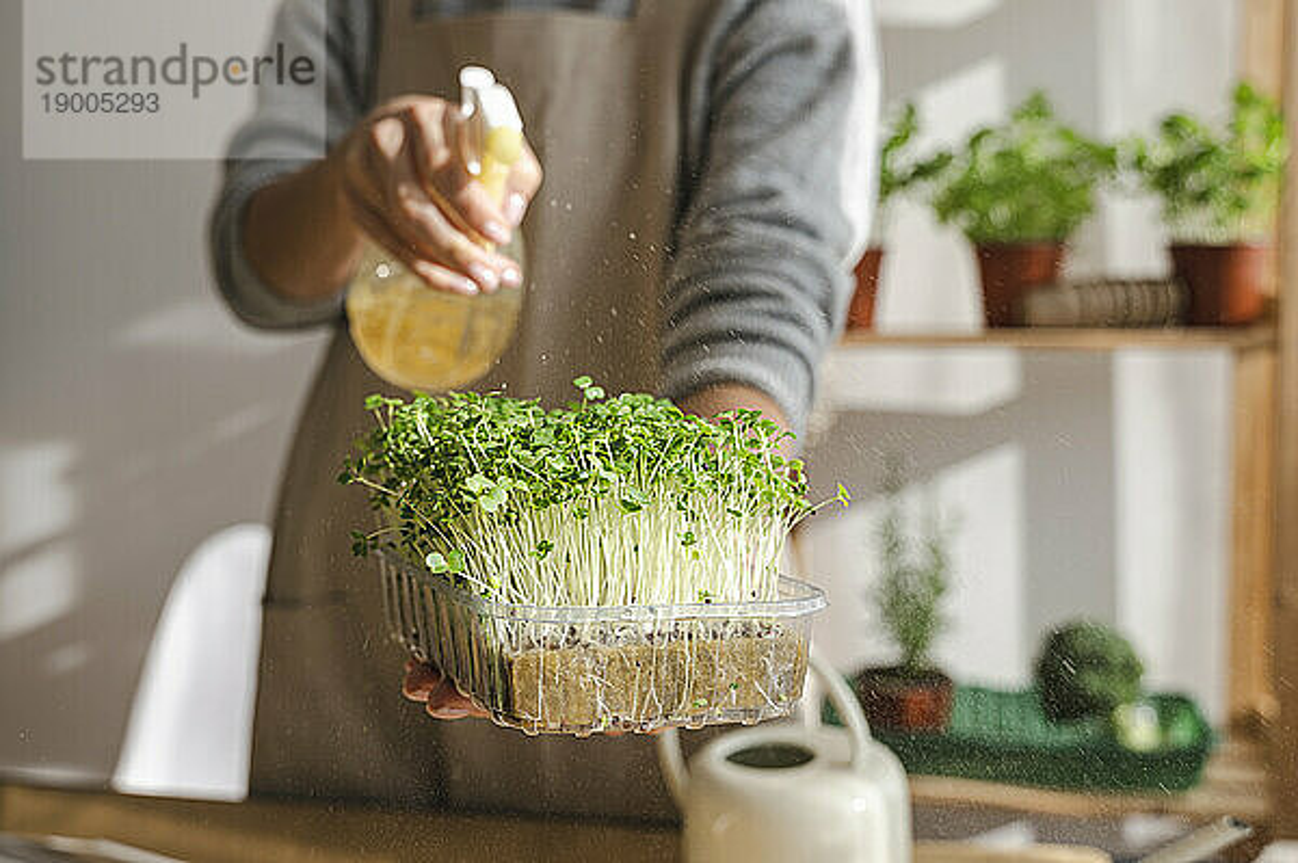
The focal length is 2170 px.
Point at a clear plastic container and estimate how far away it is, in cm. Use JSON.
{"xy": [604, 654], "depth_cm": 89.4}
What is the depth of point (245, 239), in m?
1.005
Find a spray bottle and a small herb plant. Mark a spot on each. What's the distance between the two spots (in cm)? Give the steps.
Spray bottle: pixel (433, 314), depth ~ 97.9 cm
Small herb plant: pixel (583, 498), depth ~ 90.2 cm
Difference in the image plane ~ 10.6 cm
Depth difference = 97.9 - 90.2 = 7.7 cm
Straight-line distance = sqrt(difference in the image plane**2 + depth difference**2) = sqrt(10.6**2 + 7.7**2) = 13.1 cm
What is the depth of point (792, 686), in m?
0.926
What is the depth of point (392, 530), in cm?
96.5
